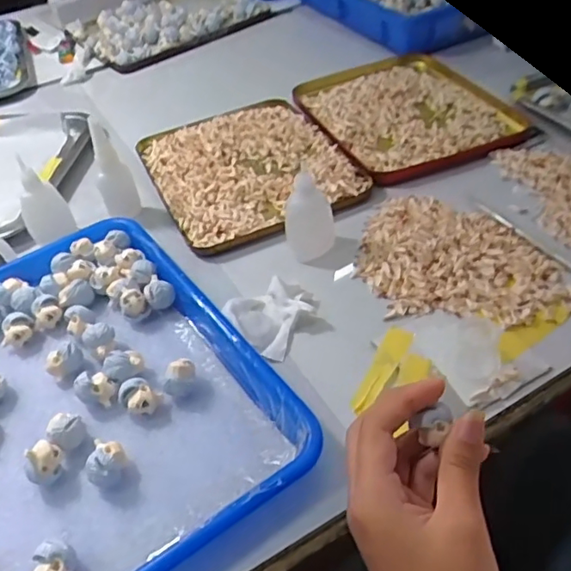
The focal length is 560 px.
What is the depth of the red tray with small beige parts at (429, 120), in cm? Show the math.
Opposite edges: (294, 89), (534, 134)
Actual size ≈ 29.9 cm
Size in the image = sqrt((534 - 294)^2 + (134 - 89)^2) = 244 px
Distance = focal length * actual size / size in the image = 560 * 29.9 / 244 = 68.6 cm
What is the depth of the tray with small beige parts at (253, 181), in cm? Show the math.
Opposite edges: (137, 144), (371, 191)
Actual size ≈ 26.7 cm
Size in the image = sqrt((371 - 137)^2 + (191 - 144)^2) = 239 px
Distance = focal length * actual size / size in the image = 560 * 26.7 / 239 = 62.6 cm
